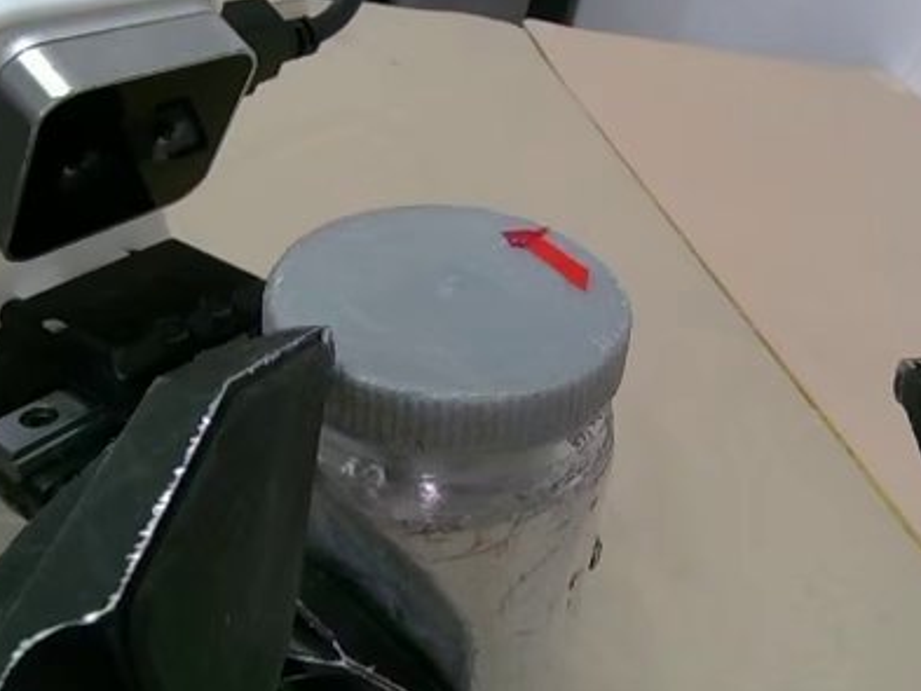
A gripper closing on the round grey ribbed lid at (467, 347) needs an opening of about 2 inches.
